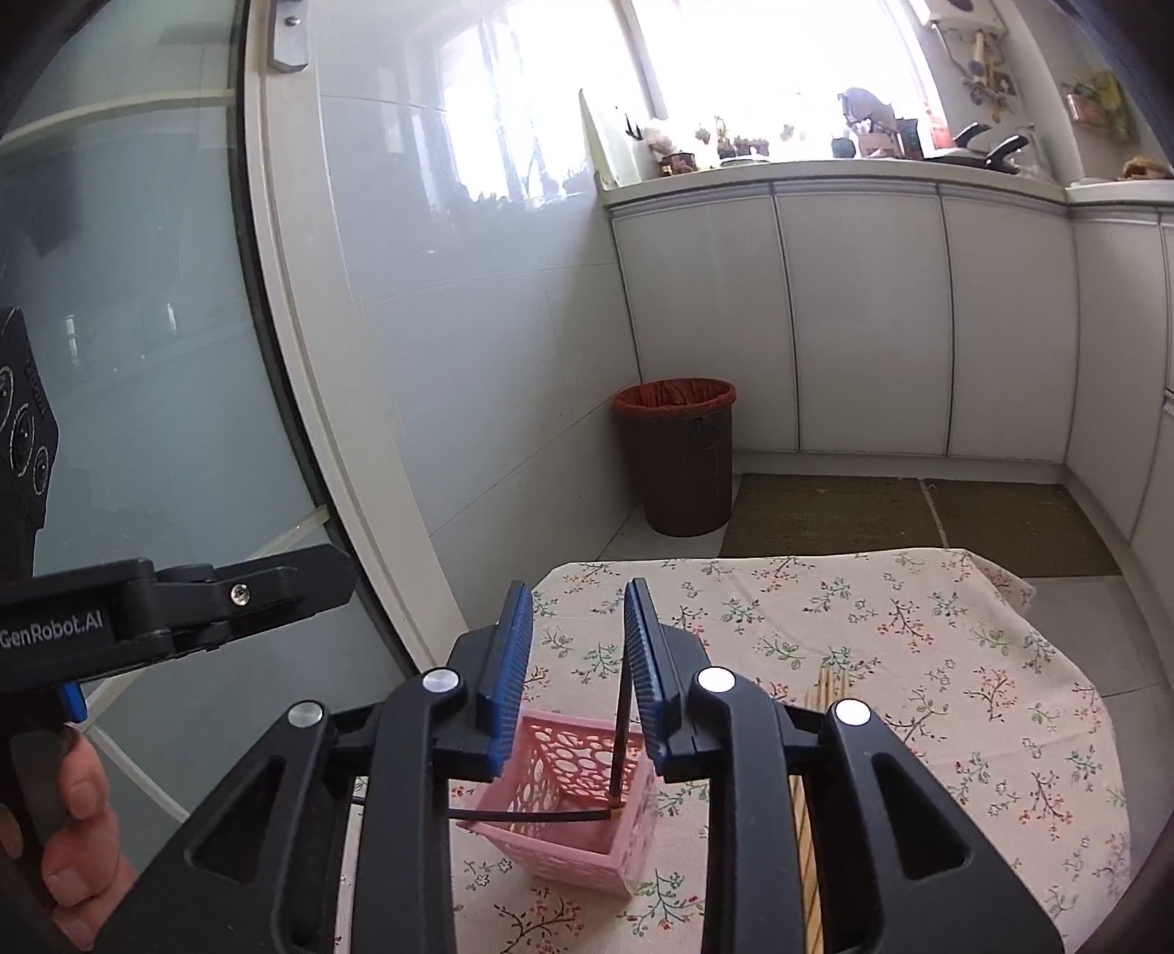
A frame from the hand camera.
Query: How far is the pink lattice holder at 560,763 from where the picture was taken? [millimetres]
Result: It's 231 millimetres away.
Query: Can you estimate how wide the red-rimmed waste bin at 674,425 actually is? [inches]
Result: It's about 9.0 inches across.
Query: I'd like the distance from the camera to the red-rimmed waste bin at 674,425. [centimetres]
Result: That's 84.5 centimetres.
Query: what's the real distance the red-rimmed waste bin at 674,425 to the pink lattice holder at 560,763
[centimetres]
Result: roughly 70.2 centimetres
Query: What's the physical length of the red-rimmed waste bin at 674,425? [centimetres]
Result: Roughly 37.0 centimetres at its longest.
